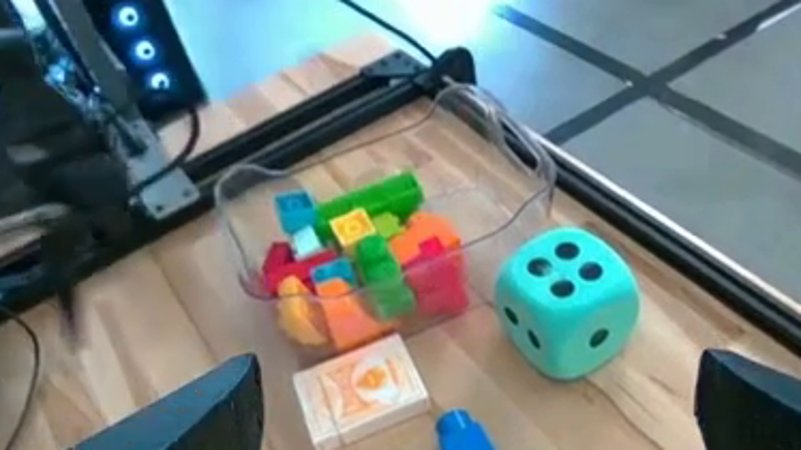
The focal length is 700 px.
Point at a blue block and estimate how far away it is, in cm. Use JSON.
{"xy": [465, 442], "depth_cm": 47.3}
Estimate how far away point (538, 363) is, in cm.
52.8
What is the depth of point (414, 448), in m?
0.512
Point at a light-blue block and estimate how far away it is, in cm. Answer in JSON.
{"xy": [566, 279], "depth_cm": 49.3}
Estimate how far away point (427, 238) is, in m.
0.578
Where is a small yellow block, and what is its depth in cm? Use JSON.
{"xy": [352, 226], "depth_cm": 60.4}
